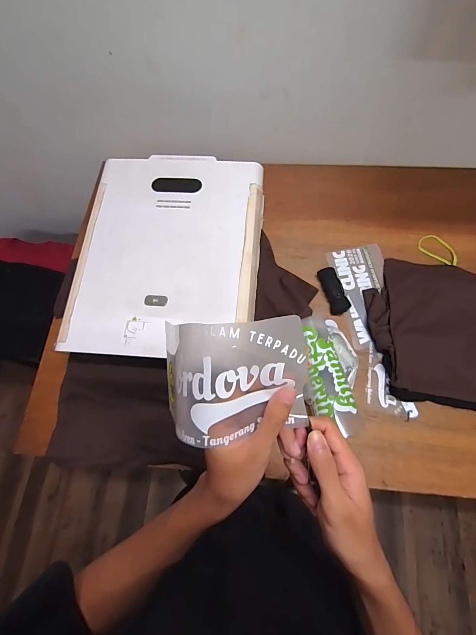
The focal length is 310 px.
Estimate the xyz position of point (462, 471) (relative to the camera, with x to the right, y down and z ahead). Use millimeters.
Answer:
(494, 340, 682)

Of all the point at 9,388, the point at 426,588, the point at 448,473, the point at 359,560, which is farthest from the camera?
the point at 9,388

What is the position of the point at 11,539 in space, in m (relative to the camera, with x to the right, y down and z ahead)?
(-0.994, 0.971, 1.358)

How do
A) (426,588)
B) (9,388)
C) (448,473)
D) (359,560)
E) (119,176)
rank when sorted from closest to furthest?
(359,560) < (448,473) < (119,176) < (426,588) < (9,388)

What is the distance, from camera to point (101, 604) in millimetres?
305

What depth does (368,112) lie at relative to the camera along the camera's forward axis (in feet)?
3.129

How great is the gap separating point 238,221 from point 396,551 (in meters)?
1.470

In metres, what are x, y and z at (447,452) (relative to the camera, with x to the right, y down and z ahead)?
(0.472, 0.304, 0.696)

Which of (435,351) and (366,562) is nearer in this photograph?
(366,562)

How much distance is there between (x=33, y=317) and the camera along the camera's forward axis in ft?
4.774

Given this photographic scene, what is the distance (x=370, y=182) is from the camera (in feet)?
3.260

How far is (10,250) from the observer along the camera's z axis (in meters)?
1.207

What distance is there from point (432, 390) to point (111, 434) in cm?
75.5

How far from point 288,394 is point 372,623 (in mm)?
219

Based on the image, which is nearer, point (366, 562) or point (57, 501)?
point (366, 562)

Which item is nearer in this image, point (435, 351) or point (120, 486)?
point (435, 351)

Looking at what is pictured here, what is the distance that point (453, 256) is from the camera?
2.762 feet

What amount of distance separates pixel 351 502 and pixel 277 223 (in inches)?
30.91

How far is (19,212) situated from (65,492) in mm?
1384

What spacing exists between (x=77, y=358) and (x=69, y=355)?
0.025 m

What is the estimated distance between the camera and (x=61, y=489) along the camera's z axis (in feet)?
4.611

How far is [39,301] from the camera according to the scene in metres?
1.440

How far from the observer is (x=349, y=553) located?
0.257 metres
